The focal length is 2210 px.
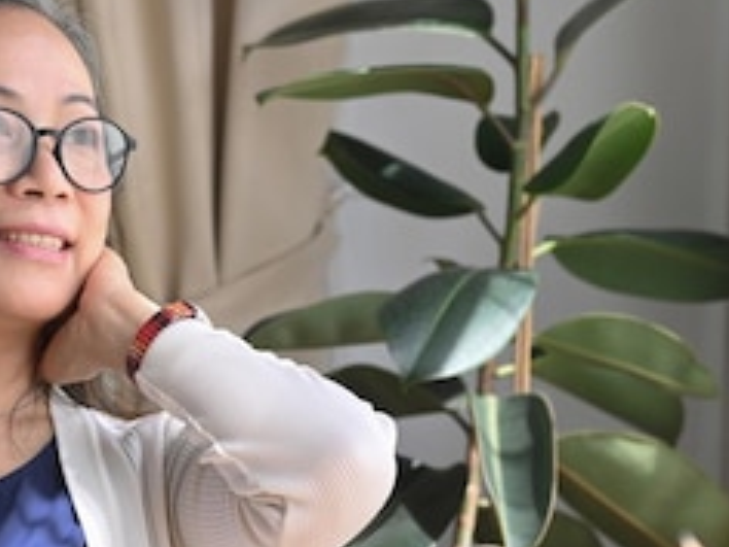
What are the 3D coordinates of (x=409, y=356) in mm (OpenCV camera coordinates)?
(48, 89, 2347)

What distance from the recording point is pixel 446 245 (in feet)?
10.4

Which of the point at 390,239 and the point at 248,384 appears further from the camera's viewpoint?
the point at 390,239

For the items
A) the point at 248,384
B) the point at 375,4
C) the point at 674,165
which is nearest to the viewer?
the point at 248,384

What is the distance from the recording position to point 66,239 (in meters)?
1.83

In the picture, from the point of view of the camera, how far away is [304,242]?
121 inches

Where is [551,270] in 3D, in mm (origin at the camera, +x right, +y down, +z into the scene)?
(268, -4, 3168)

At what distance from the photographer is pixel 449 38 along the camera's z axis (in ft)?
10.6

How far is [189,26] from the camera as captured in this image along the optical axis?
305 cm

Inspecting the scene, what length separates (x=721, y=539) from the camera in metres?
2.73

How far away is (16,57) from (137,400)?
0.37 m

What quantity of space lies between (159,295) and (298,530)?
1318 millimetres

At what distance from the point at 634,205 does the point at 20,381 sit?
4.74 feet

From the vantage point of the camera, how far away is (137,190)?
303cm

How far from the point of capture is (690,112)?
10.3ft

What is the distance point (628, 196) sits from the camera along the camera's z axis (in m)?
3.16

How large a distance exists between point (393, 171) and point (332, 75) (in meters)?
0.17

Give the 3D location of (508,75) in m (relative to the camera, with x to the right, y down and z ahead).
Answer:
(0.21, -0.28, 3.18)

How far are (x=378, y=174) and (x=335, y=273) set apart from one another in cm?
51

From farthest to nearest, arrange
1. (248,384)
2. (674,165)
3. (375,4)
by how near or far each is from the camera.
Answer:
(674,165) → (375,4) → (248,384)

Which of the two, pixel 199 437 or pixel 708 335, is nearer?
pixel 199 437

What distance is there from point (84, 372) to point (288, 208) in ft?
4.10

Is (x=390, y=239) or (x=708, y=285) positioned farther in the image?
(x=390, y=239)
